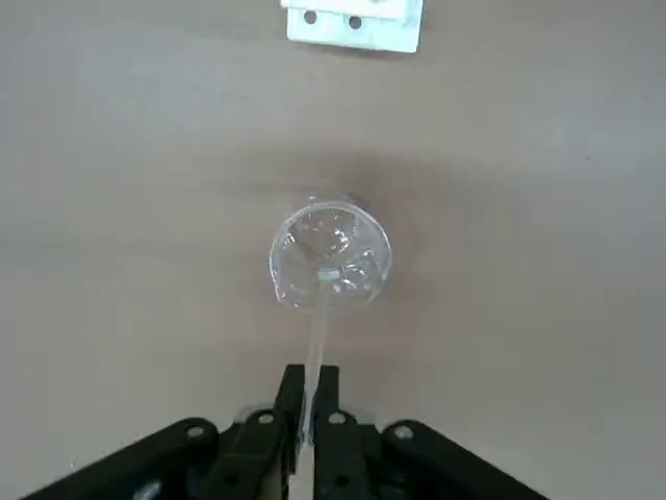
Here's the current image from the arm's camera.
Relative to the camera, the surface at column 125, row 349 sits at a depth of 0.378 m.
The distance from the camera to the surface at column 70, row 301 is 0.360 m.
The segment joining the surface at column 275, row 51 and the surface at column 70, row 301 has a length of 0.281 m.
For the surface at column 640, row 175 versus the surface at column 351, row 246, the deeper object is the surface at column 640, row 175.
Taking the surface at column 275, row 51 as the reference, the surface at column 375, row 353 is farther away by 0.086 m.
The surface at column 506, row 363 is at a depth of 0.412 m.
